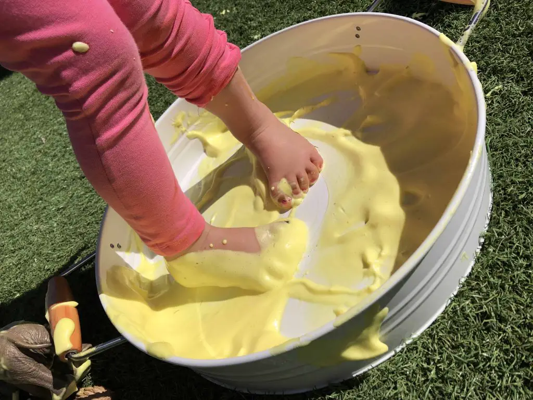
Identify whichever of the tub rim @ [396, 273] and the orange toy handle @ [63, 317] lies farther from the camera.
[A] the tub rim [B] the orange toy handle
[B] the orange toy handle

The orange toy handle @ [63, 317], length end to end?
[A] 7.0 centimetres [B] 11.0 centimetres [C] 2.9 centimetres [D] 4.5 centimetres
[B] 11.0 centimetres

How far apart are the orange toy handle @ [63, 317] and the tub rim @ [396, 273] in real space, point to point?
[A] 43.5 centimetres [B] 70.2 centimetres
[A] 43.5 centimetres

